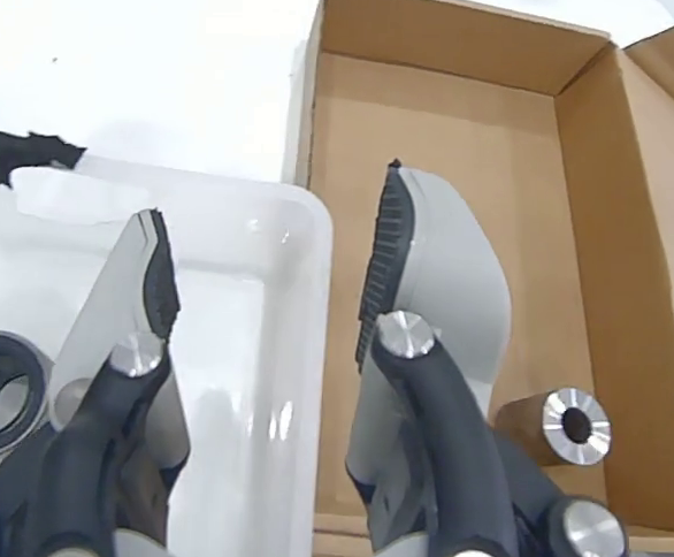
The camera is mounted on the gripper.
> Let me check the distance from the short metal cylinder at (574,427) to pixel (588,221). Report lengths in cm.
15.2
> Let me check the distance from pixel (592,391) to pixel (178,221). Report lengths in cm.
27.9
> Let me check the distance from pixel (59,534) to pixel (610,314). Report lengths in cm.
36.1
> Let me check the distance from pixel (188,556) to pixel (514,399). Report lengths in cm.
20.6
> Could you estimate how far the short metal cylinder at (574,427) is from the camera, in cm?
30.9
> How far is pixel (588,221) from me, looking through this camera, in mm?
390
